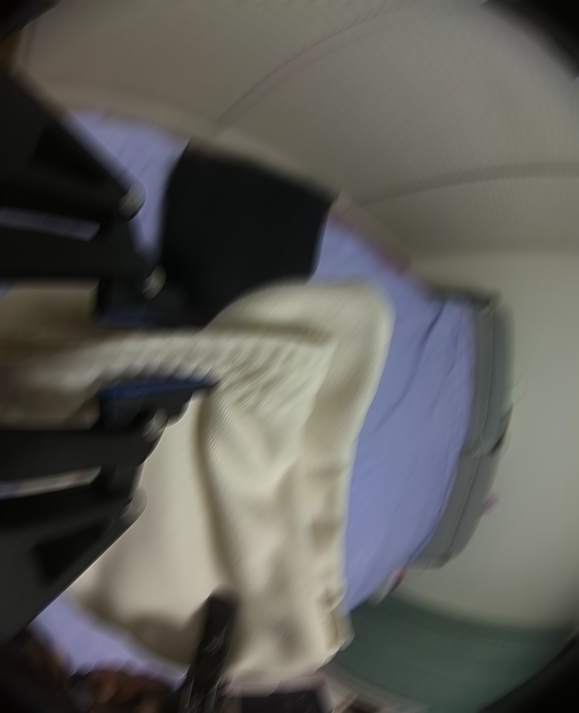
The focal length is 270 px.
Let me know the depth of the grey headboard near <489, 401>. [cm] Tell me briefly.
The grey headboard near <489, 401> is at a depth of 129.2 centimeters.
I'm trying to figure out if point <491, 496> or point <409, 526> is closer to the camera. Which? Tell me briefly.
The nearer to the camera, of point <491, 496> and point <409, 526>, is point <409, 526>.
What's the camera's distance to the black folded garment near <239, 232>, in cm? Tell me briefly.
The distance between the lens and the black folded garment near <239, 232> is 31.9 centimeters.
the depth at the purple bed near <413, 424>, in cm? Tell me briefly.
In camera coordinates, the purple bed near <413, 424> has a depth of 91.1 centimeters.
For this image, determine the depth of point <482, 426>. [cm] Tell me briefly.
The distance between the lens and point <482, 426> is 129.7 centimeters.
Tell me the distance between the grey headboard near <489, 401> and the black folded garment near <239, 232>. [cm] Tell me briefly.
From the grey headboard near <489, 401> to the black folded garment near <239, 232> it is 171.2 centimeters.
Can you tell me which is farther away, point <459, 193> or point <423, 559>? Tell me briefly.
Given point <459, 193> and point <423, 559>, the farther one from the lens is point <423, 559>.
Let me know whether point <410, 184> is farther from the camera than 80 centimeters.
Yes.
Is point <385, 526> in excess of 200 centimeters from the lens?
No.
